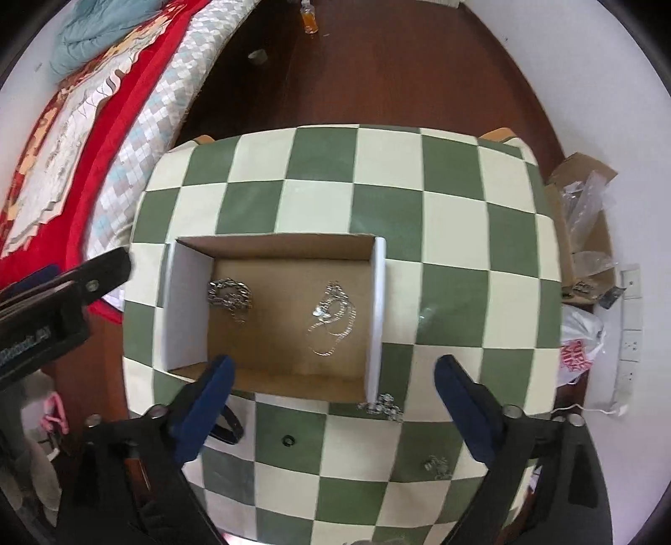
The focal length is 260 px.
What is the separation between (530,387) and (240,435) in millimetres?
331

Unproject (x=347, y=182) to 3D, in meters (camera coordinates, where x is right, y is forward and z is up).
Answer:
(0.015, 0.261, 0.109)

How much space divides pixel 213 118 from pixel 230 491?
1.17m

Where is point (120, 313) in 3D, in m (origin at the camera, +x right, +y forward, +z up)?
(-0.380, 0.343, -0.051)

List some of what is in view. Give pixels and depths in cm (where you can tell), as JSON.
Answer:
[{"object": "chunky silver chain", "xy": [230, 297]}, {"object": "green-and-cream checkered table", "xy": [389, 201], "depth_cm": 25.5}, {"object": "thin silver necklace", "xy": [331, 320]}, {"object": "tiny dark ring", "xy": [289, 439]}]

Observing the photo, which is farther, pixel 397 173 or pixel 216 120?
pixel 216 120

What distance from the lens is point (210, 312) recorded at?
257 millimetres

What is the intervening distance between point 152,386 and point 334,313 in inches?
10.19

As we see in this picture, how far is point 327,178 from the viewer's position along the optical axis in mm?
264

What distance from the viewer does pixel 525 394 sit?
215 millimetres

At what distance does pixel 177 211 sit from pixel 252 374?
223 mm

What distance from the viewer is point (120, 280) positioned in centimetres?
10.3

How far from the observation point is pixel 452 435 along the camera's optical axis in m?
0.22

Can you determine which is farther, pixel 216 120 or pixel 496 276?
pixel 216 120

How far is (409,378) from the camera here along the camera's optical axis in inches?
9.16

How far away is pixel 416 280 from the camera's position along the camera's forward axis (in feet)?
0.80

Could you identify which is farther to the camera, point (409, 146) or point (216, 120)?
point (216, 120)

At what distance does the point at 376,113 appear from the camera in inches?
29.92
